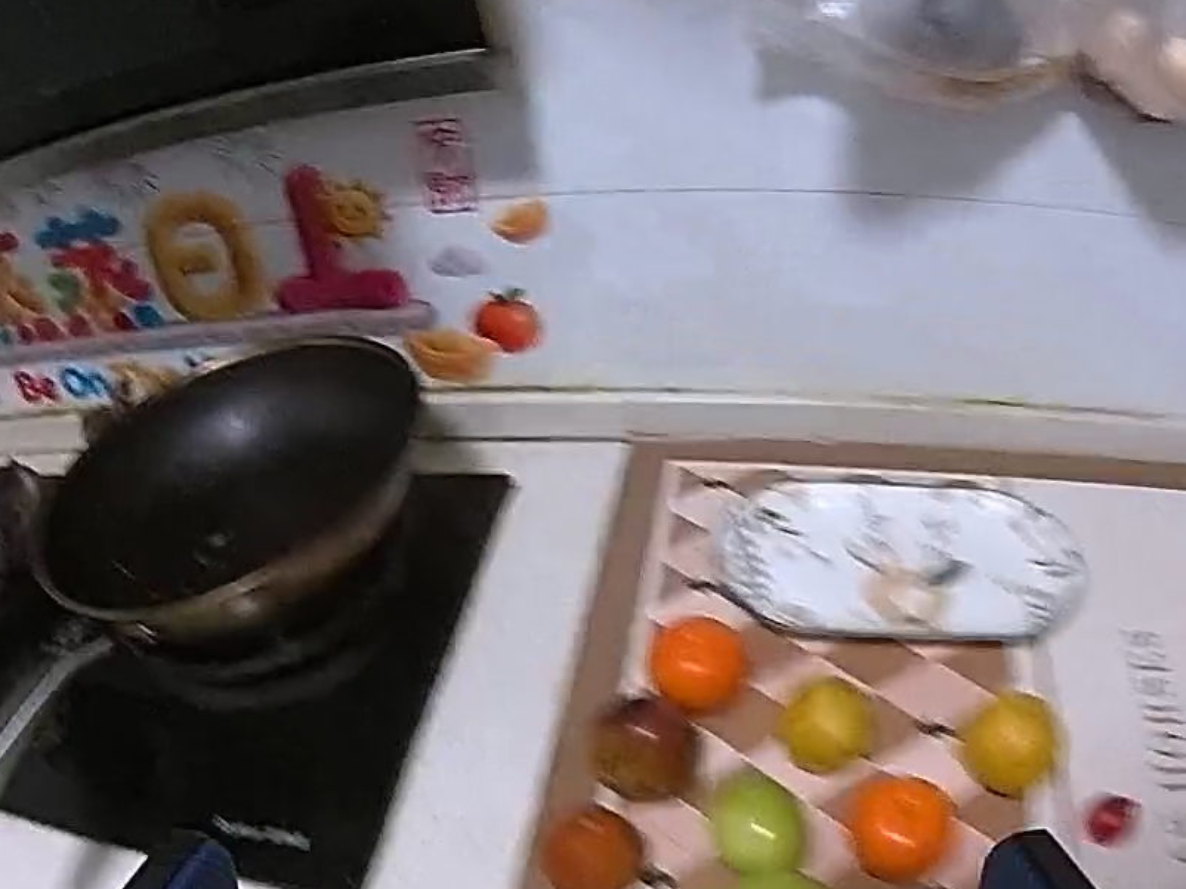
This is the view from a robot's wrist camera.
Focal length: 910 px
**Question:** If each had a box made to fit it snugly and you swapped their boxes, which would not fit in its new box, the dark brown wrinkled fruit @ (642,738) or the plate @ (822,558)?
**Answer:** The plate

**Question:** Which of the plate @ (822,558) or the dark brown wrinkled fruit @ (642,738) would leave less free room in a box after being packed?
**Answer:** The plate

